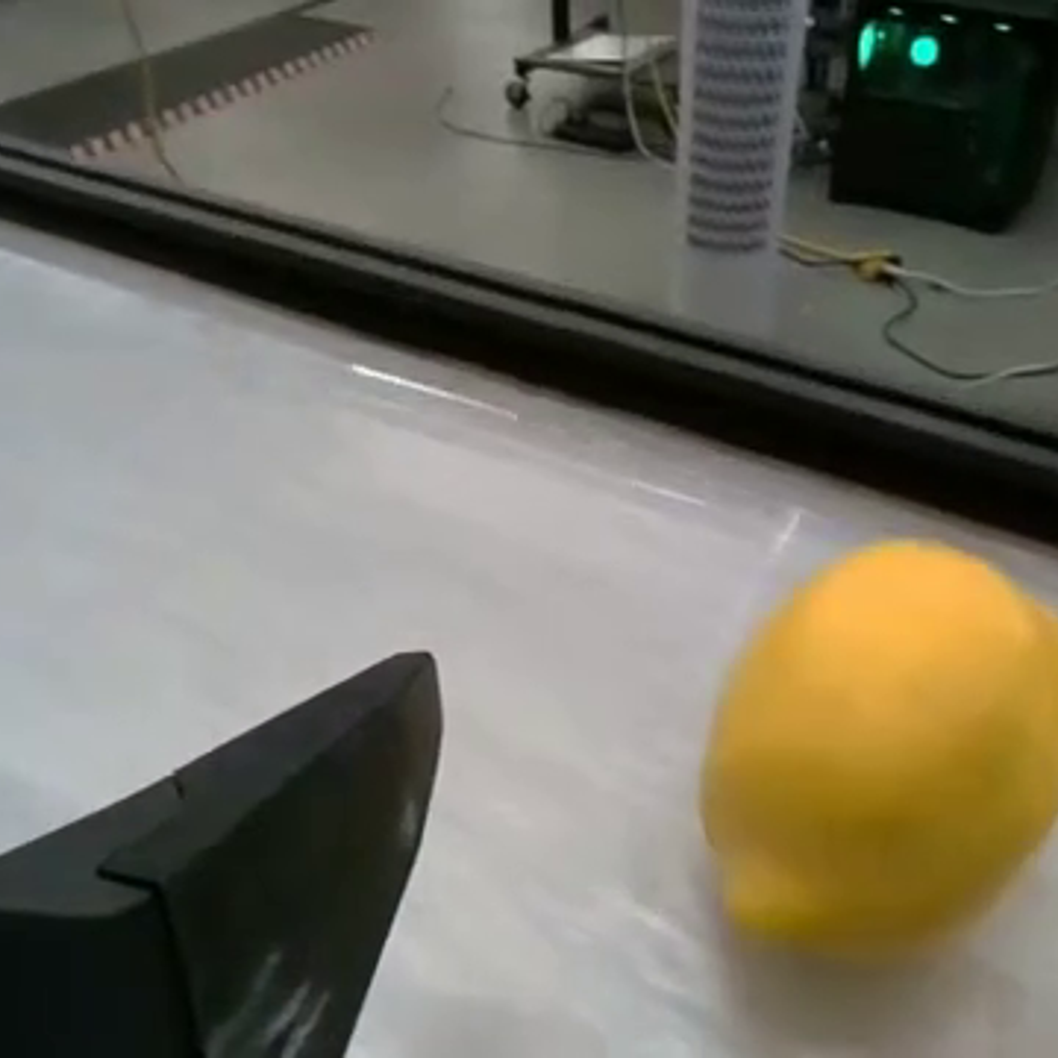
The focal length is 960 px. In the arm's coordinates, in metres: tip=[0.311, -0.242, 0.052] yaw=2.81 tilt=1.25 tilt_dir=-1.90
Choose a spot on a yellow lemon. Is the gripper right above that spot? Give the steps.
Yellow lemon: at (897, 733)
Going straight down, the gripper lands at: (747, 862)
Gap right in the image ≈ 0.018 m
Gap up in the image ≈ 0.008 m
Image right, in the arm's axes = (cos(yaw), sin(yaw)) = (cos(2.81), sin(2.81)) = (-0.946, 0.326)
Image up, in the arm's axes = (-sin(yaw), cos(yaw)) = (-0.326, -0.946)
Move = gap right × image right + gap up × image up = 0.018 × (-0.946, 0.326) + 0.008 × (-0.326, -0.946) = (-0.020, -0.002) m
New position = tip + move = (0.311, -0.242) + (-0.020, -0.002) = (0.291, -0.244) m
Distance to move = √((-0.020)² + (-0.002)²) = 0.02010 m
Lined up (within 0.02 m)? 0.02010 ≥ 0.02, so no
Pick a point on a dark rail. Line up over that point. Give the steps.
Dark rail: at (598, 324)
Going straight down, the gripper lands at: (747, 862)
Gap right in the image ≈ -0.032 m
Gap up in the image ≈ 0.159 m
Image right, in the arm's axes = (cos(yaw), sin(yaw)) = (cos(2.81), sin(2.81)) = (-0.946, 0.326)
Image up, in the arm's axes = (-sin(yaw), cos(yaw)) = (-0.326, -0.946)
Move = gap right × image right + gap up × image up = -0.032 × (-0.946, 0.326) + 0.159 × (-0.326, -0.946) = (-0.022, -0.161) m
New position = tip + move = (0.311, -0.242) + (-0.022, -0.161) = (0.289, -0.403) m
Distance to move = √((-0.022)² + (-0.161)²) = 0.162 m
Lined up already (within 0.02 m)? 0.162 ≥ 0.02, so no
